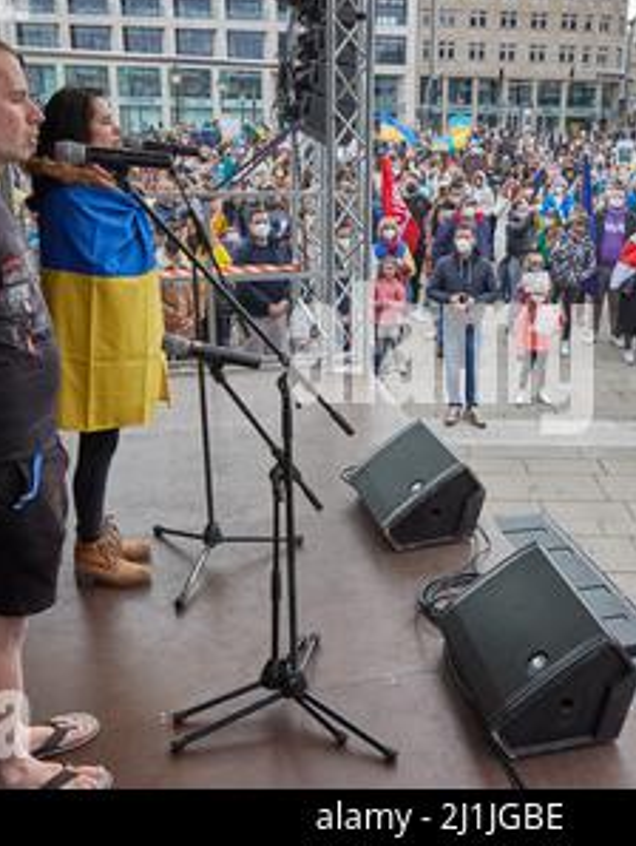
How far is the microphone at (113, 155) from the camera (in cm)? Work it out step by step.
Opposite edges: (53, 151), (174, 162)
Actual size parallel to the image plane ≈ 36.3 cm
Size in pixels = sqrt((174 - 53)^2 + (162 - 151)^2) = 121 px
Focal length ≈ 840 px
Depth = focal length * actual size / size in pixels = 840 * 36.3 / 121 = 252.0 cm
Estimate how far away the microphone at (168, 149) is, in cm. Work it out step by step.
Opposite edges: (141, 141), (203, 155)
Actual size parallel to the image plane ≈ 21.6 cm
Size in pixels = sqrt((203 - 141)^2 + (155 - 141)^2) = 64 px
Depth = focal length * actual size / size in pixels = 840 * 21.6 / 64 = 283.5 cm
